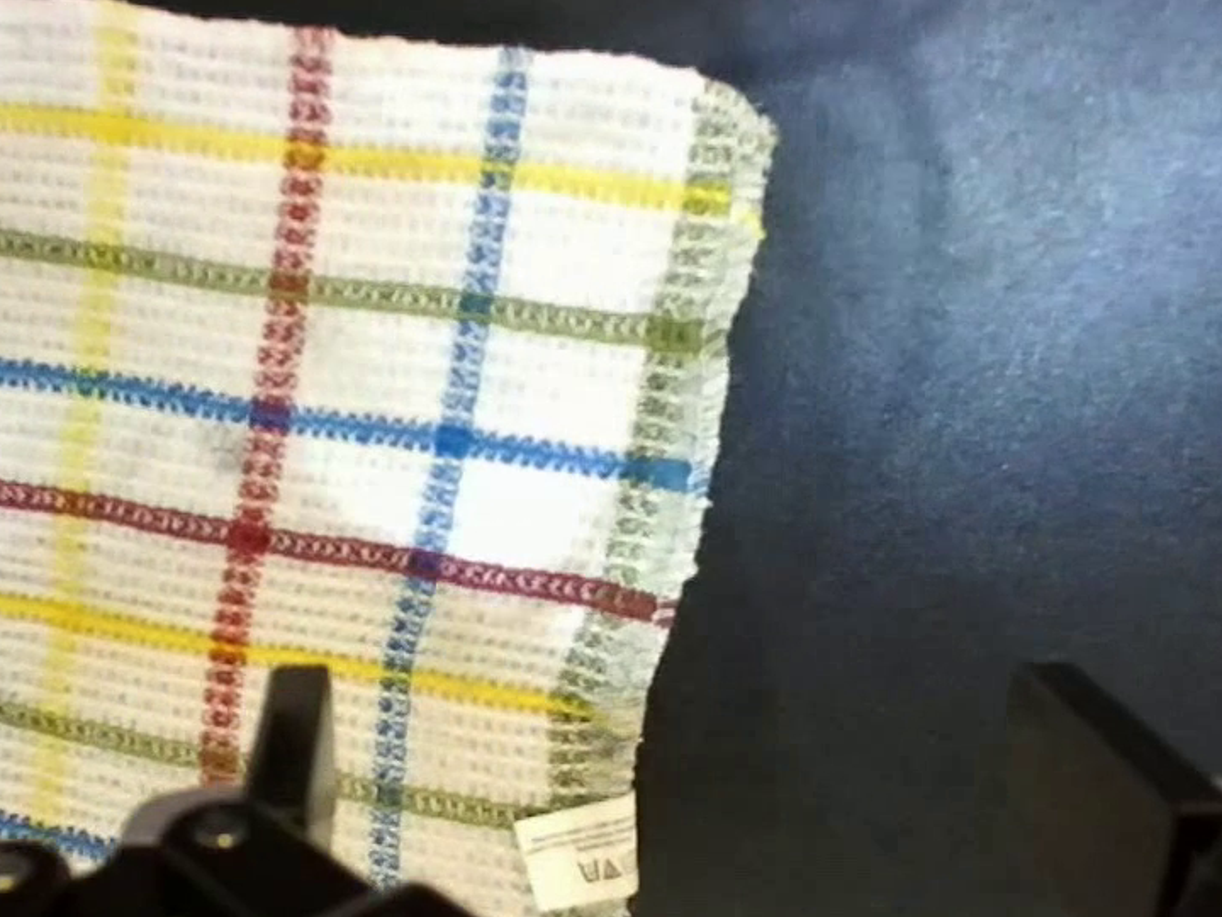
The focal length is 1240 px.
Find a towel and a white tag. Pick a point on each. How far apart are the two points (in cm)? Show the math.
Towel: pixel (31, 423), depth ≈ 29.6 cm
White tag: pixel (582, 851), depth ≈ 28.7 cm
Gap in the image plane ≈ 16.4 cm
Depth gap = 29.6 - 28.7 = 0.9 cm
Straight-line distance = √(gap in the image plane² + depth gap²) = √(16.4² + 0.9²) = 16.4 cm
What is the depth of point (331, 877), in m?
0.107
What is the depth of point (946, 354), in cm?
26.3
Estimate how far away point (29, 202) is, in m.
0.287
